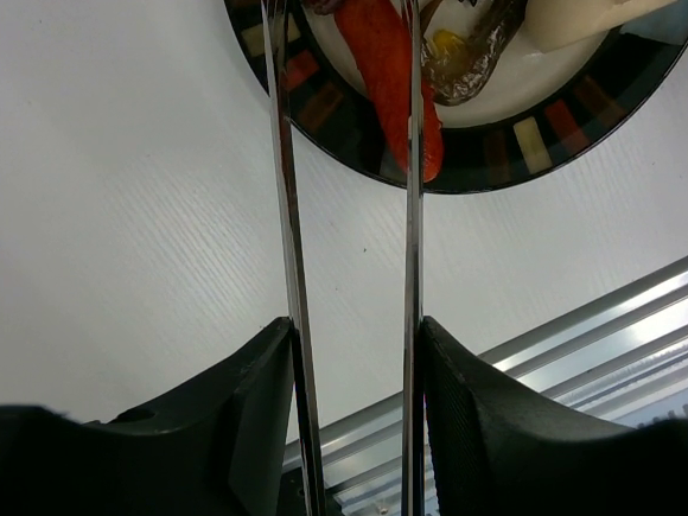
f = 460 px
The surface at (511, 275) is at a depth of 28.8 cm.
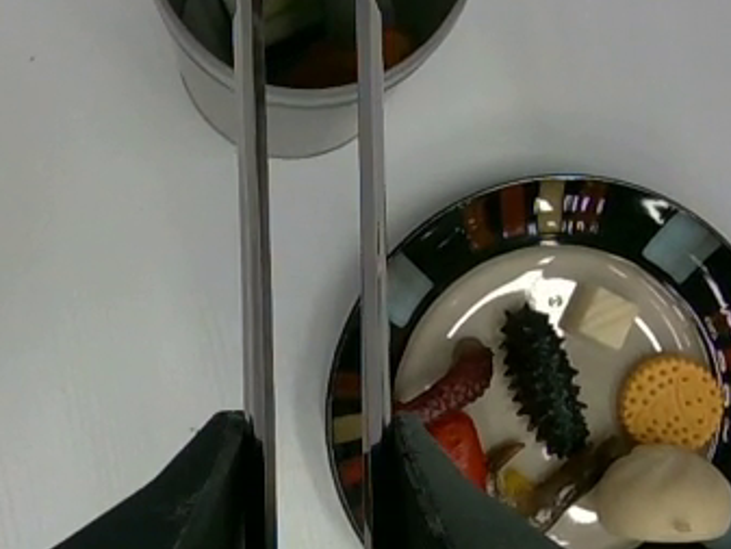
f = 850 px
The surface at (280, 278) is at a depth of 40.8 cm.
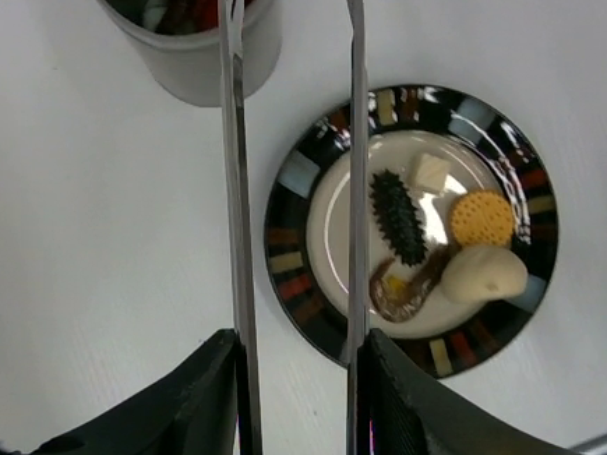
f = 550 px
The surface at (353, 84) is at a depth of 41.5 cm.
